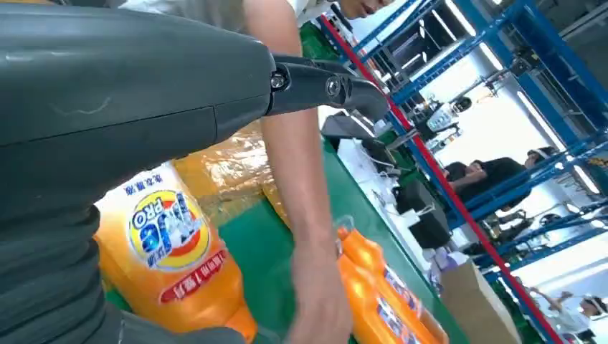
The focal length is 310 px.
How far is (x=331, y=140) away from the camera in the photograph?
3.245 feet

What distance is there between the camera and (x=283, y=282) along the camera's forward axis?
0.430 meters

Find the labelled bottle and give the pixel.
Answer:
(172,259)
